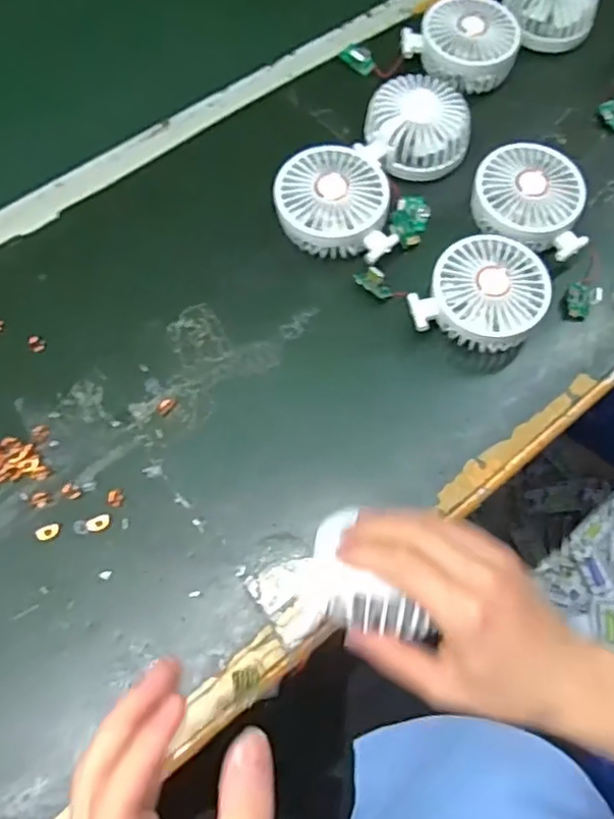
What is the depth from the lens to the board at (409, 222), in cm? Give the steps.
Opposite edges: (410, 195), (410, 249)
Actual size parallel to the image plane ≈ 4.5 cm
Size in the image = 249 − 195 = 54 px
Focal length ≈ 640 px
Depth = focal length × actual size / size in the image = 640 × 4.5 / 54 = 53.3 cm
